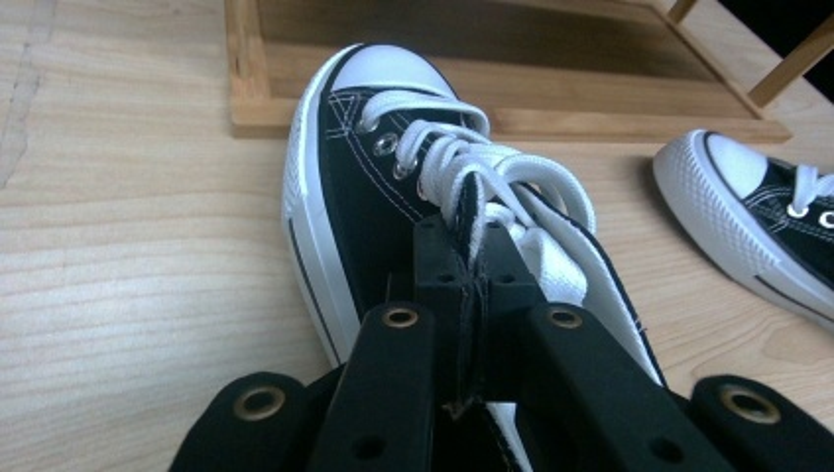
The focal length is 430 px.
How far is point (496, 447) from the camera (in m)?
0.085
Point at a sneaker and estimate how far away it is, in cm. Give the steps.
Pixel: (752, 201)
Opposite edges: (730, 274), (781, 161)
Size in pixels = √((781 − 730)² + (274 − 161)²) = 124 px
Real size ≈ 7.6 cm
Depth = focal length × real size / size in pixels = 430 × 7.6 / 124 = 26.4 cm
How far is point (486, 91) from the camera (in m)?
0.292
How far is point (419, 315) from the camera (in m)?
0.073
